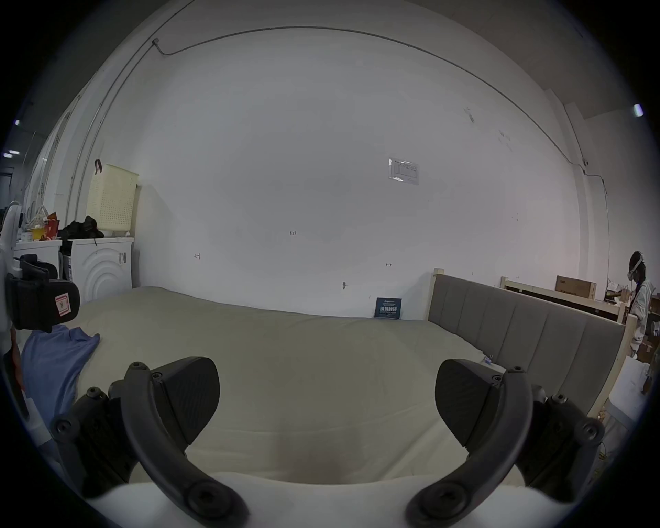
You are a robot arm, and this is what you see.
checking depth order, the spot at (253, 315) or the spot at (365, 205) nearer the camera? The spot at (253, 315)
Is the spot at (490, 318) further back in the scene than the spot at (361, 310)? No
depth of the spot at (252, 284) 1134 millimeters
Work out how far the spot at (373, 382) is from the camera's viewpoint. 517 millimeters
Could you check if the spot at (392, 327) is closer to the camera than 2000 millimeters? Yes
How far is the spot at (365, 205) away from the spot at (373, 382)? 962 millimeters
